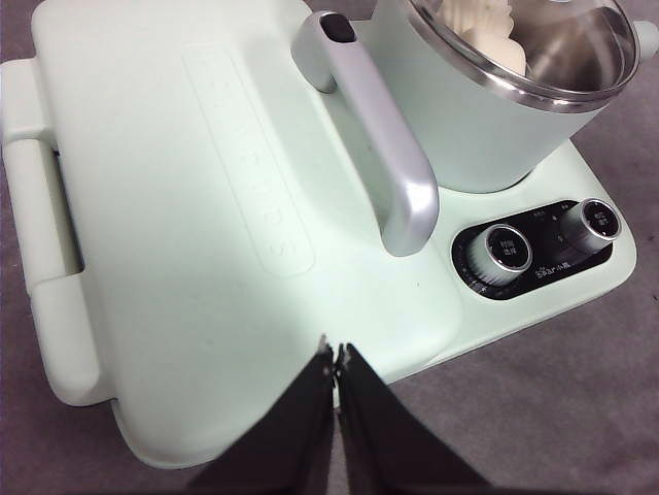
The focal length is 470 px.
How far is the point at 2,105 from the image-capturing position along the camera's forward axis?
23.0 cm

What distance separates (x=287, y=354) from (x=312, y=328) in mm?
16

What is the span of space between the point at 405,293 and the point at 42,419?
0.640 feet

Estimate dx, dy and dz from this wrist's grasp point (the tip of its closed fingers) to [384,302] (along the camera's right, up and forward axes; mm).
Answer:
(23, 1, 92)

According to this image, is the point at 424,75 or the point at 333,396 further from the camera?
the point at 424,75

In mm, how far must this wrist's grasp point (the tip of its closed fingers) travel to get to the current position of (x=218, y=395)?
78

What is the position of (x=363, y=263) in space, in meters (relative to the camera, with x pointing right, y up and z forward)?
(0.013, -0.008, 0.232)

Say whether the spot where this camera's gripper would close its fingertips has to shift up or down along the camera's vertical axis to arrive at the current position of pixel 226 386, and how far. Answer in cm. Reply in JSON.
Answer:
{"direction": "down", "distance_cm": 2.9}

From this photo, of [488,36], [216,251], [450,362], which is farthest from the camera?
[450,362]

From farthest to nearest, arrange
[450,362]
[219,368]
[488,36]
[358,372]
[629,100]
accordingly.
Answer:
1. [629,100]
2. [450,362]
3. [488,36]
4. [219,368]
5. [358,372]

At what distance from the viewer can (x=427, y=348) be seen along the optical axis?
0.727ft

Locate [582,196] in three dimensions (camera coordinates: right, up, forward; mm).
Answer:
(179, 38, 343)

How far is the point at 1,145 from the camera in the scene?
23.8 cm

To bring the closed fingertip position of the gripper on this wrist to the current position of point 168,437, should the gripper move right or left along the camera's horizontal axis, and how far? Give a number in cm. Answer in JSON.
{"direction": "left", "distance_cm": 6.3}

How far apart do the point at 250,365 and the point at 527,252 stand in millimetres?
177

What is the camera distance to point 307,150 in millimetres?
256

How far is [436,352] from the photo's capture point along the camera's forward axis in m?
0.225

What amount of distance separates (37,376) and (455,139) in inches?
10.37

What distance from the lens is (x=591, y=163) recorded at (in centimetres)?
45.5

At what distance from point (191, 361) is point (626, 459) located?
30.5 centimetres

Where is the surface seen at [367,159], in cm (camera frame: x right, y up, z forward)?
(1.7, 5.0, 26.2)

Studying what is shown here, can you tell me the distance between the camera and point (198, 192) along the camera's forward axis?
22.6 centimetres

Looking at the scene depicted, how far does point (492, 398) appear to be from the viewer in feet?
1.029

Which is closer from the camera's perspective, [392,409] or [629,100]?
[392,409]

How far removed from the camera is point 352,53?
24.0 cm

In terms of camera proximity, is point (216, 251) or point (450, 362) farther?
point (450, 362)

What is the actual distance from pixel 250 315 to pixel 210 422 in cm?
4.6
